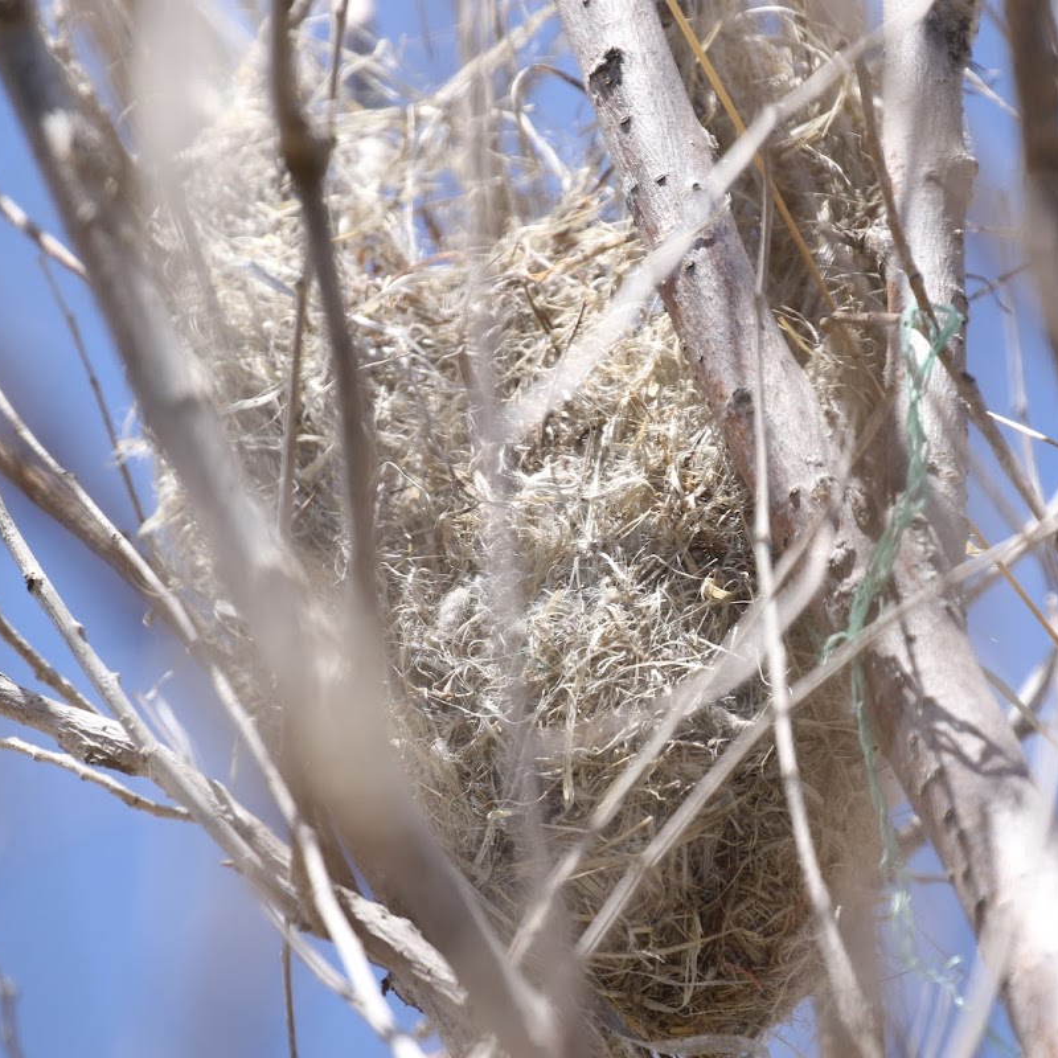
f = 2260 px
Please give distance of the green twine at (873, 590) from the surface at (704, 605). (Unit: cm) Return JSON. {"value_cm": 7.3}
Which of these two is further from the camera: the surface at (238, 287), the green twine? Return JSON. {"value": "surface at (238, 287)"}
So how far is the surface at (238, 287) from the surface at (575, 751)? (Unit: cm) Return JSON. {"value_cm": 13.0}
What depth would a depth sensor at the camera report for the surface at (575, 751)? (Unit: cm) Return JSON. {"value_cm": 39.7}
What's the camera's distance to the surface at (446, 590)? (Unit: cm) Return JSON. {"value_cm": 41.9}
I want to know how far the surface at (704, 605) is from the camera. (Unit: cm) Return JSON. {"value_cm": 40.6}
